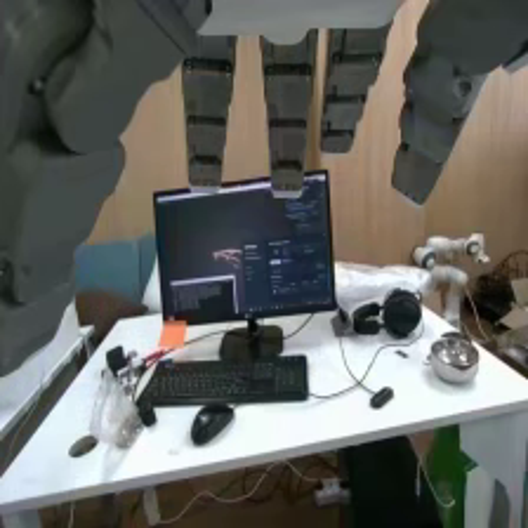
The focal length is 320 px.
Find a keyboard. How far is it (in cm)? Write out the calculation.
Location: (227, 380)
Edge pixels: (143, 387), (308, 376)
Size in the image = √((308 - 143)² + (387 - 376)²) = 165 px
Real size ≈ 44.3 cm
Depth = focal length × real size / size in the image = 320 × 44.3 / 165 = 85.9 cm
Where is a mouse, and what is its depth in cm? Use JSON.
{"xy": [213, 423], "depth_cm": 71.2}
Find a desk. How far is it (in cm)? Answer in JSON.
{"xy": [295, 423], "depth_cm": 72.9}
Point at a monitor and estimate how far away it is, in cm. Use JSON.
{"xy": [246, 251], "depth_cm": 99.7}
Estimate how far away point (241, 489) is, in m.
1.54
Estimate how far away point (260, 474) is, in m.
1.59
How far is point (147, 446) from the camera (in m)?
0.70
